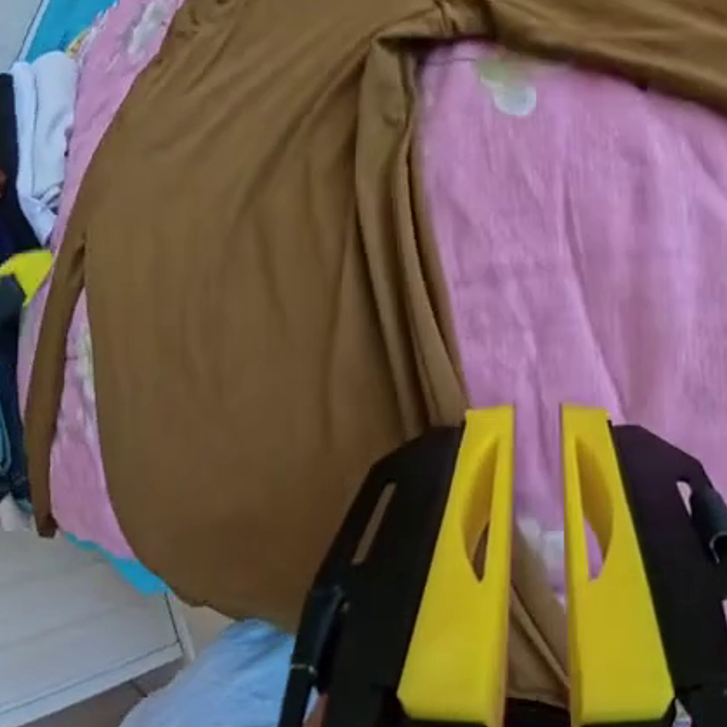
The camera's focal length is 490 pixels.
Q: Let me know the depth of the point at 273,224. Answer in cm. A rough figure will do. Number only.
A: 31
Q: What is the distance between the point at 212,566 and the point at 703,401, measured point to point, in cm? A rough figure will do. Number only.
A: 35
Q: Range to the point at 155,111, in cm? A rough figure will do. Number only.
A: 44
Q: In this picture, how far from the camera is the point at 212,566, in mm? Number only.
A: 360
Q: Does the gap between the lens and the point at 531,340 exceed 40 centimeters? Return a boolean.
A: false
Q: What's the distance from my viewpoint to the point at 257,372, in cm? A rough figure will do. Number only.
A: 31
